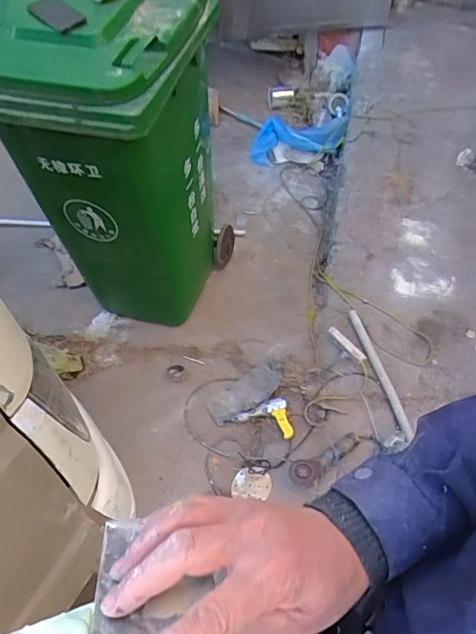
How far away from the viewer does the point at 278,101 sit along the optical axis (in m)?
2.706

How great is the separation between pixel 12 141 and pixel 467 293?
1.589 metres

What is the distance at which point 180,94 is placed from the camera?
1373mm

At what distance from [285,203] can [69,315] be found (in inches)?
43.70

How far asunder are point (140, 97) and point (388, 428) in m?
1.209

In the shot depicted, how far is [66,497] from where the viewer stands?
0.822m

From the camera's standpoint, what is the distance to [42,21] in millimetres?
1263

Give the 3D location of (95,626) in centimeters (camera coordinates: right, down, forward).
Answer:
(-8.4, 18.3, 26.1)

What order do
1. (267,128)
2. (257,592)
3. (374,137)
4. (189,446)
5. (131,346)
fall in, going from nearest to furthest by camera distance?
(257,592) < (189,446) < (131,346) < (374,137) < (267,128)

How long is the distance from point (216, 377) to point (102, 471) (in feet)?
2.731

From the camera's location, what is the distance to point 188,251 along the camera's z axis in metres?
1.801

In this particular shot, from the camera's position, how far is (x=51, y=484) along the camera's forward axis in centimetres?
78.4

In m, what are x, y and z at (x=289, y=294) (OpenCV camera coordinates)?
(0.215, -0.085, 1.985)

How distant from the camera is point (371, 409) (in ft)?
5.334

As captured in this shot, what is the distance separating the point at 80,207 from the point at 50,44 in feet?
1.410

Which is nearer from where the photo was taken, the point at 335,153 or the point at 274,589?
the point at 274,589

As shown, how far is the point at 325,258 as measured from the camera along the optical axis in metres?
2.009

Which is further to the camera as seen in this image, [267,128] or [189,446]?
[267,128]

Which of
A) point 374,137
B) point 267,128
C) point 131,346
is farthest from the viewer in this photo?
point 267,128

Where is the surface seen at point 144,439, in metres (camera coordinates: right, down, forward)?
(-0.328, 0.435, 1.630)

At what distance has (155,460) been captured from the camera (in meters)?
1.602

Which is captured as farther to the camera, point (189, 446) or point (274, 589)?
point (189, 446)

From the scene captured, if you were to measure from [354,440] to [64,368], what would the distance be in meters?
1.132
